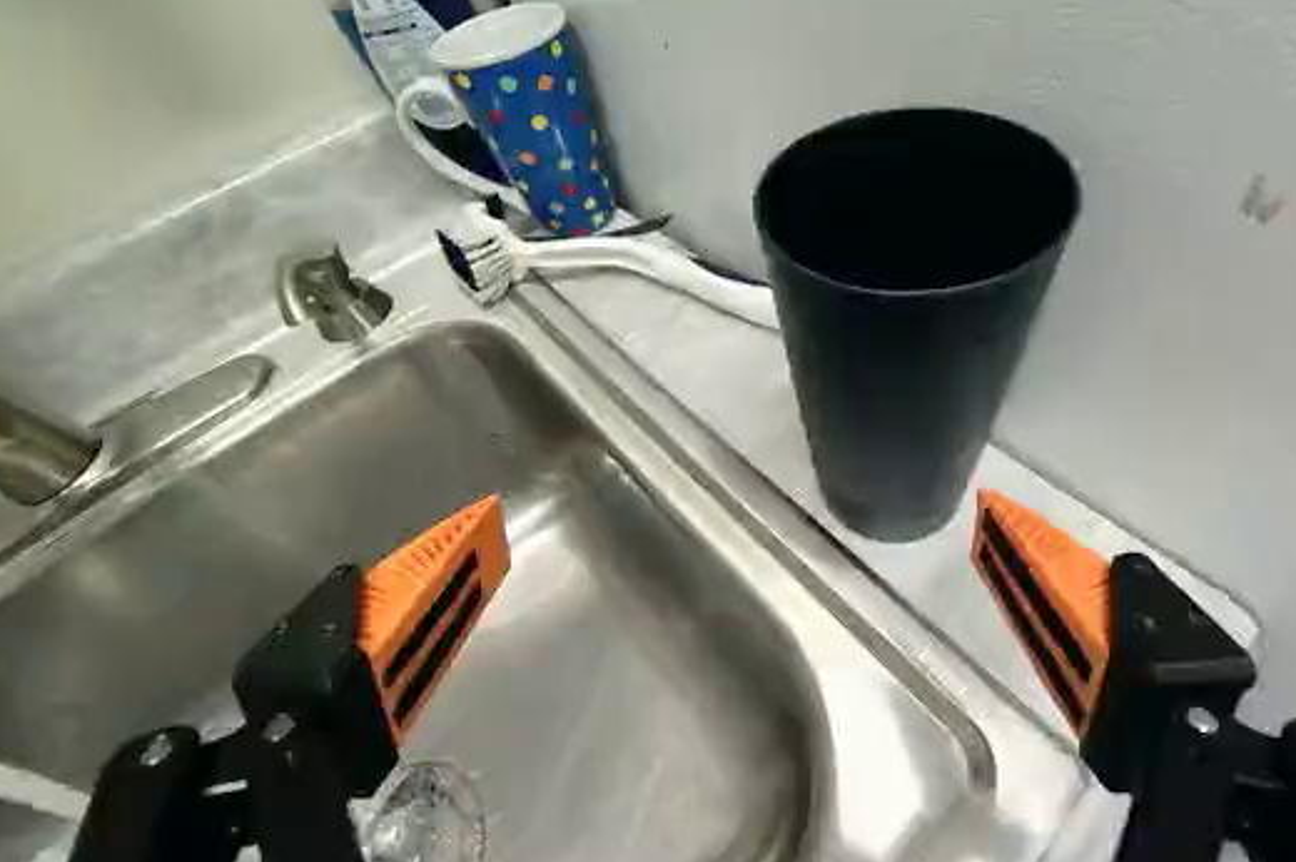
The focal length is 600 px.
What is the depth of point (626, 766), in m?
0.41
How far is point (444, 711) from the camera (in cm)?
45.8
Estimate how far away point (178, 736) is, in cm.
10.4
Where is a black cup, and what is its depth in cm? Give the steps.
Location: (905, 364)
Edges: (767, 261), (1017, 361)
Span in pixels = sqrt((1017 - 767)^2 + (361 - 261)^2) = 269 px
Actual span ≈ 7.9 cm
Depth = focal length * actual span / span in pixels = 600 * 7.9 / 269 = 17.6 cm
